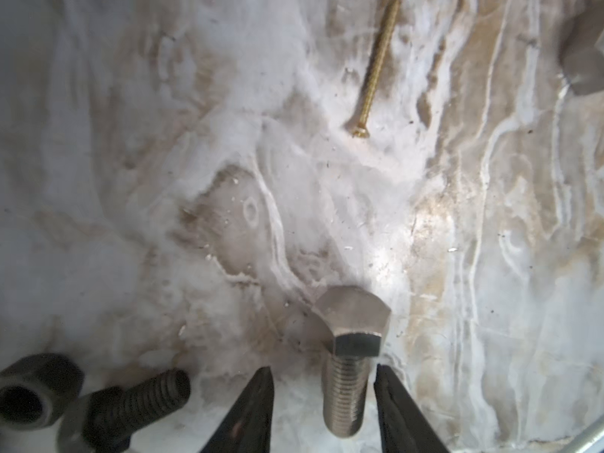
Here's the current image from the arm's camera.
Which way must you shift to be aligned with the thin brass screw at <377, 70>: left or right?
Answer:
right
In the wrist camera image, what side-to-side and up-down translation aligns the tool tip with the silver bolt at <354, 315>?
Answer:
10 mm right / 31 mm up
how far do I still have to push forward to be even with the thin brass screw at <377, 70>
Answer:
about 30 mm
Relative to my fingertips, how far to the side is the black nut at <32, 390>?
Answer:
98 mm left
